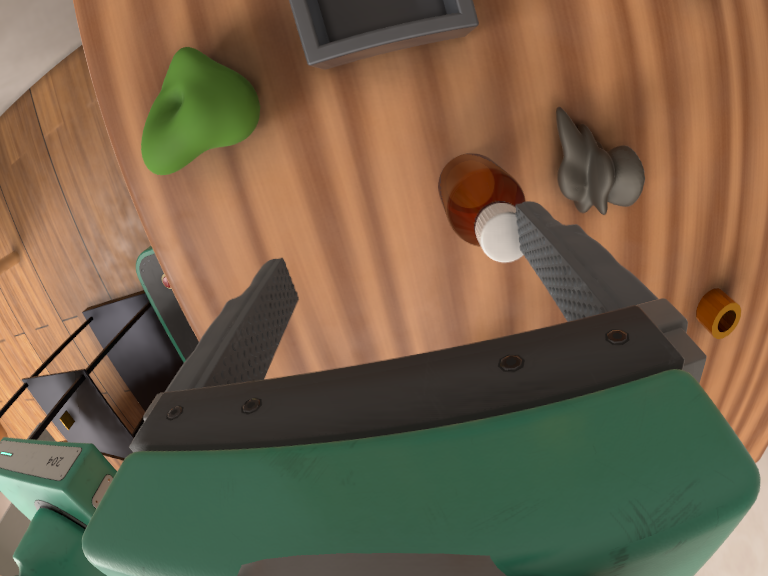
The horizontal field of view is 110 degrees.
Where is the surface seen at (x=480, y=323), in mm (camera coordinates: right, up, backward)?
(82, -30, -333)

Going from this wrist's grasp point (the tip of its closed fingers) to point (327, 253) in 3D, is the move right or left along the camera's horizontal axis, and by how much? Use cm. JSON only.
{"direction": "left", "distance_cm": 5.2}

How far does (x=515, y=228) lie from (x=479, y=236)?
18 millimetres

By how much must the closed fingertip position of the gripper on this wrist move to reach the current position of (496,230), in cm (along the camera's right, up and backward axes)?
(4.4, 1.1, 0.5)

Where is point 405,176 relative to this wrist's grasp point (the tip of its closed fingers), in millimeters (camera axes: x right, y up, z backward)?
(7, 63, -93)

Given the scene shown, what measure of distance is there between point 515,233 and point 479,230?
1.7cm

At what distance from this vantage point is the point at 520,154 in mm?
265

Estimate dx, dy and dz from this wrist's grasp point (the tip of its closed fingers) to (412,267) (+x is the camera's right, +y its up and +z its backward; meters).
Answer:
(0.014, 0.000, -0.126)

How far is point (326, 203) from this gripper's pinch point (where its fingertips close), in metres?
0.125

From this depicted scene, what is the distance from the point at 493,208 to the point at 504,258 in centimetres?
2.5

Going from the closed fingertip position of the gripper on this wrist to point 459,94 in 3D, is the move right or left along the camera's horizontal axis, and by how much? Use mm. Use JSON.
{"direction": "right", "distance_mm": 43}

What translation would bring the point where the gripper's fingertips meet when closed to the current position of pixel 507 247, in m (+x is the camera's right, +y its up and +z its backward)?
(0.050, 0.003, 0.002)

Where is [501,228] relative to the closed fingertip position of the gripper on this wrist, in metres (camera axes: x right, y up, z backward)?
(0.046, 0.011, 0.006)

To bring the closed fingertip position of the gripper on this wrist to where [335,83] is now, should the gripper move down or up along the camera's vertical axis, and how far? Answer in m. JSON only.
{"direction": "up", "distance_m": 0.124}

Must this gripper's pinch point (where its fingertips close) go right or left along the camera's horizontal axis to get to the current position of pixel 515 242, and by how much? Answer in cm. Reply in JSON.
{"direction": "right", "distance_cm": 5.4}

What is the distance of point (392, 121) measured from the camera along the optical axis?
259 millimetres

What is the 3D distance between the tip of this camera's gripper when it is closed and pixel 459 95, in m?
0.139

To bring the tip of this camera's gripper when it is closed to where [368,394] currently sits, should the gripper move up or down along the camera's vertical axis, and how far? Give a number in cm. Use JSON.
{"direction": "down", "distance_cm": 3.5}

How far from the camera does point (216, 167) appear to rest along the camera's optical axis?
10.94 inches

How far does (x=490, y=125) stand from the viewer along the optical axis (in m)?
0.257
